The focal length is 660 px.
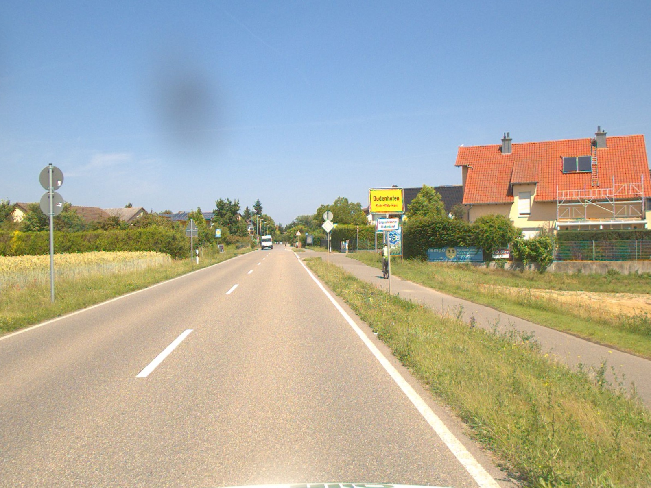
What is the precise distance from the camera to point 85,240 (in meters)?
58.5

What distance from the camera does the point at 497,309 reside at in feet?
63.8

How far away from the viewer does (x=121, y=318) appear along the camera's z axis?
1374 centimetres

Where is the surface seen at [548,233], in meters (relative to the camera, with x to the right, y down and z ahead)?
(15.26, -0.68, 45.45)

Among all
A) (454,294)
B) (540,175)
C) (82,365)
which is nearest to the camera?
(82,365)

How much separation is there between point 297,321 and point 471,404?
6.91 m

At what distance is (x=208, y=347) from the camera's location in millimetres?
9787

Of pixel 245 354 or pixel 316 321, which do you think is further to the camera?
pixel 316 321

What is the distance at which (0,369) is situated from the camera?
8.37m

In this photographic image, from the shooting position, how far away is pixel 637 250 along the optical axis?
1703 inches

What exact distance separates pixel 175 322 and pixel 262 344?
10.8 feet

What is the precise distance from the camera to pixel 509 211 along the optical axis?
2158 inches

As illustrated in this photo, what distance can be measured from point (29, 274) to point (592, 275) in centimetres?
3509

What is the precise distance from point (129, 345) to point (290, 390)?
151 inches

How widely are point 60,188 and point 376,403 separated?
1243cm

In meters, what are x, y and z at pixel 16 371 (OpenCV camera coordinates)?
(-3.88, 1.52, 8.15)

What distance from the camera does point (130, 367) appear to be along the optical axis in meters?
8.07

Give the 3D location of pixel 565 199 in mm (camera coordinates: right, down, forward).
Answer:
(18754, -3356, 51963)

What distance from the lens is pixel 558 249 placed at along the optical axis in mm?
44945

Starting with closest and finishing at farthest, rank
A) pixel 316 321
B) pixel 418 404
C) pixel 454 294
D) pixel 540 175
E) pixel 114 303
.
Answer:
1. pixel 418 404
2. pixel 316 321
3. pixel 114 303
4. pixel 454 294
5. pixel 540 175

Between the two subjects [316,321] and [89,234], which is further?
[89,234]

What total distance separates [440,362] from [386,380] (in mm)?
666

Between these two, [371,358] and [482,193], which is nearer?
[371,358]
